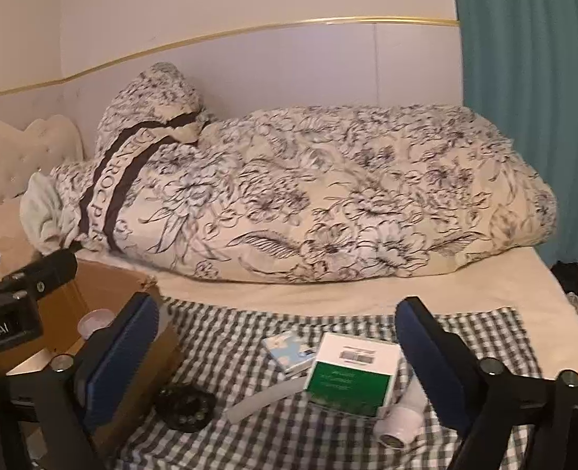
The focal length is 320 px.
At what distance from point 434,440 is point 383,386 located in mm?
104

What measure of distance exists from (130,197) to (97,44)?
52.58 inches

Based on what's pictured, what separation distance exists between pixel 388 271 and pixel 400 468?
366 mm

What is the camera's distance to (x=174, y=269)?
633mm

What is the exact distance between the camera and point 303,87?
116.8 centimetres

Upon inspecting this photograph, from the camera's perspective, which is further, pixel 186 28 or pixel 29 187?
pixel 186 28

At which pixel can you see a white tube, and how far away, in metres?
[404,422], 0.296 metres

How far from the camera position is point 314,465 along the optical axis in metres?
0.291

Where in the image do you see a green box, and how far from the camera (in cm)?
[351,375], 31.8 cm

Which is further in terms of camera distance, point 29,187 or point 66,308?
point 29,187

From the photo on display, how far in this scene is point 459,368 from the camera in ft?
0.243

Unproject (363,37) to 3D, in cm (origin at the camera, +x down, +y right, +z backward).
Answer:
(-72.6, 28.6, -102.0)

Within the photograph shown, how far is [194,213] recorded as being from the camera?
2.013 feet

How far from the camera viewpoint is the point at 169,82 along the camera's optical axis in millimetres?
987

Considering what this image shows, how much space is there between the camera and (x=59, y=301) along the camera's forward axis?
1.447 ft

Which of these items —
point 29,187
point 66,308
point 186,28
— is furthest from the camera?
point 186,28

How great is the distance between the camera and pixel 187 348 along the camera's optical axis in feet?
1.558

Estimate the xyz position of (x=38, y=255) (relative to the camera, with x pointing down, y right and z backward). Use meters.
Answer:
(0.076, -0.713, -0.722)

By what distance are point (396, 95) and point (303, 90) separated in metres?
0.362

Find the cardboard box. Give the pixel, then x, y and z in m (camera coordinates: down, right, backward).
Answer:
(122, 281), at (0.069, -0.236, -0.413)
